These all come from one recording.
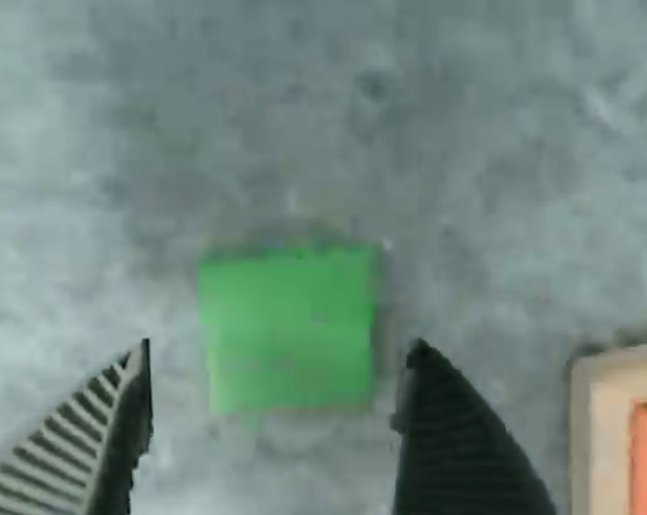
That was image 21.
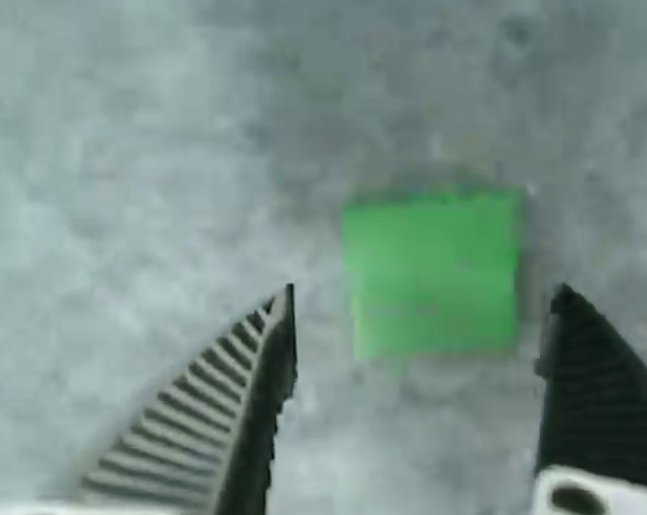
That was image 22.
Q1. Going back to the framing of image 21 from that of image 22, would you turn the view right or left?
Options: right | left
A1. right

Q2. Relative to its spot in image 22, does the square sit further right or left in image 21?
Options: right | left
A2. left

